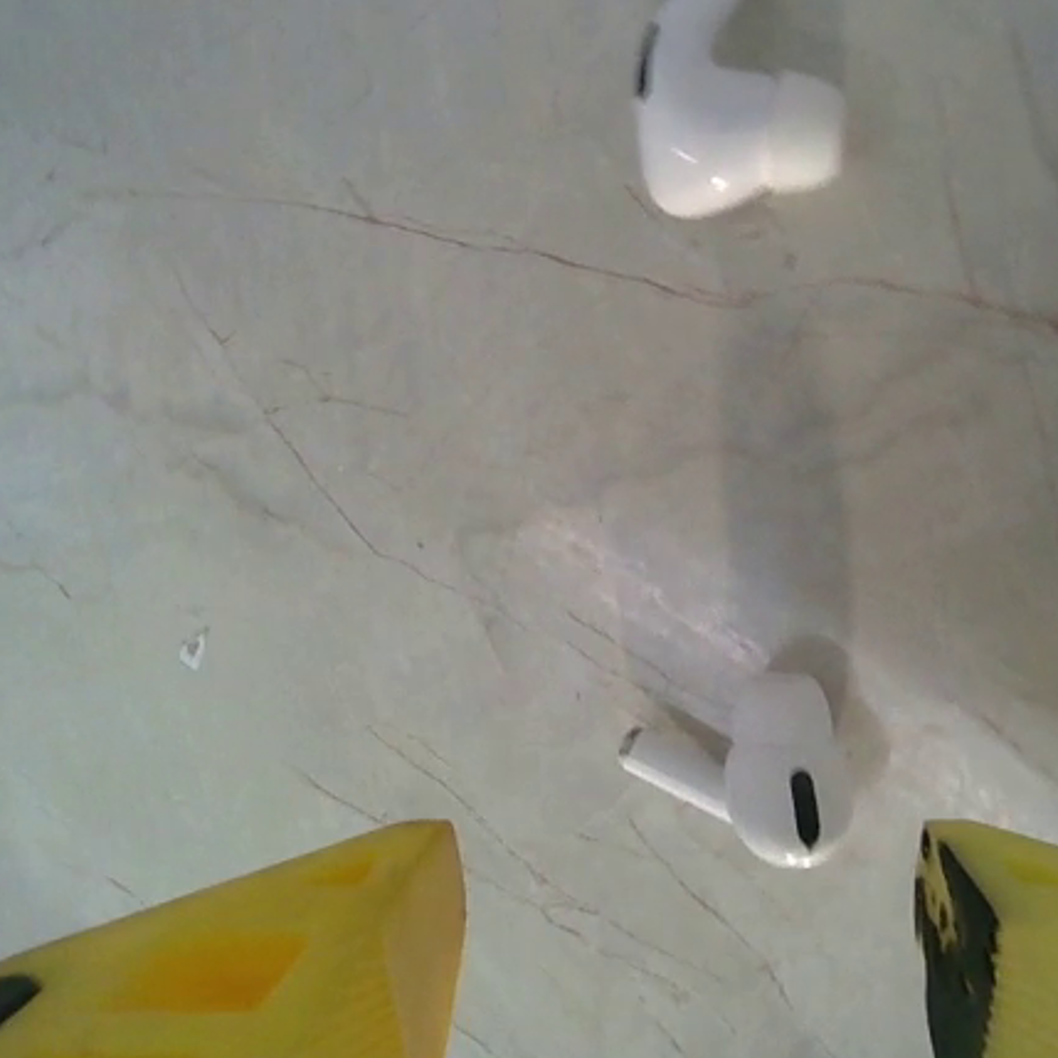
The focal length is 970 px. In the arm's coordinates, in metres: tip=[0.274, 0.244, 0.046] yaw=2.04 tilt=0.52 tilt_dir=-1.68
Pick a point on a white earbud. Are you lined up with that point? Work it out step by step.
White earbud: at (770, 775)
Where the gripper would land: (779, 763)
Offset right in the picture ≈ -0.001 m
Offset up in the picture ≈ -0.003 m
Picture right, in the arm's axes = (cos(yaw), sin(yaw)) = (cos(2.04), sin(2.04)) = (-0.452, 0.892)
Picture up, in the arm's axes = (-sin(yaw), cos(yaw)) = (-0.892, -0.452)
Move = offset right × picture right + offset up × picture up = -0.001 × (-0.452, 0.892) + (-0.003) × (-0.892, -0.452) = (0.003, 0.000) m
New position = tip + move = (0.274, 0.244) + (0.003, 0.000) = (0.277, 0.244) m
Distance to move = √(0.003² + 0.000²) = 0.003 m
Lined up (within 0.02 m)? 0.003 < 0.02, so yes
